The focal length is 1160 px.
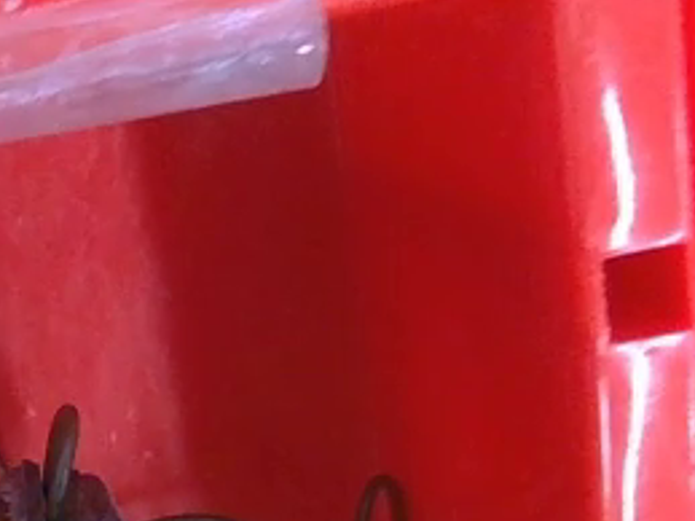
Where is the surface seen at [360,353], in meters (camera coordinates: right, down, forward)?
(0.001, 0.013, 0.172)

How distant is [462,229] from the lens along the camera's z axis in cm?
12.0

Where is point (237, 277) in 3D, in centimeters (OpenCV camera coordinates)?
(-1.6, 0.3, 16.8)

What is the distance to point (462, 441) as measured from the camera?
0.430 feet

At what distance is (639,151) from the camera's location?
94 millimetres

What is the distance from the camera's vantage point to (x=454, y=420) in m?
0.13

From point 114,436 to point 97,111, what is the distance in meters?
0.10

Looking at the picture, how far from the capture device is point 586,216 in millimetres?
95

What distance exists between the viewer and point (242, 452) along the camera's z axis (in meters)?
0.17

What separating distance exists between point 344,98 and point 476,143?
5.0 cm

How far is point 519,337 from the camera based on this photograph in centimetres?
10.8

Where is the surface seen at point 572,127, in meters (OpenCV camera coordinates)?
(0.016, -0.010, 0.093)

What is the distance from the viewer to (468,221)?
0.12m

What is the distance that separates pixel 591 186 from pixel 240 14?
0.099 feet

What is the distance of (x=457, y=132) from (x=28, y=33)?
47 millimetres

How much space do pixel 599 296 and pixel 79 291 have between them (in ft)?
0.29

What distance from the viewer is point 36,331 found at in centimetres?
16.4

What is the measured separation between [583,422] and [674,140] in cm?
2.3
